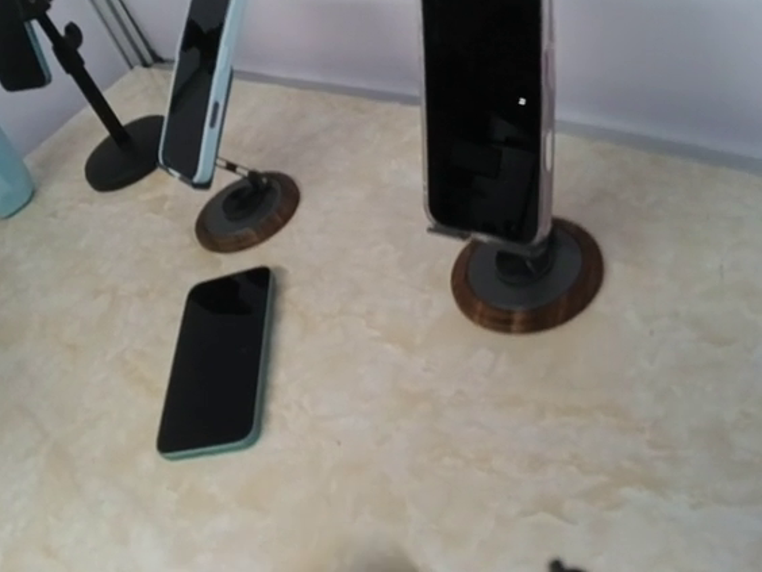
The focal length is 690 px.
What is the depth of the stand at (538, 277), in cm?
42.0
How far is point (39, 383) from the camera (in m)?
0.514
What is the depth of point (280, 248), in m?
0.527
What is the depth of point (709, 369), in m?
0.329
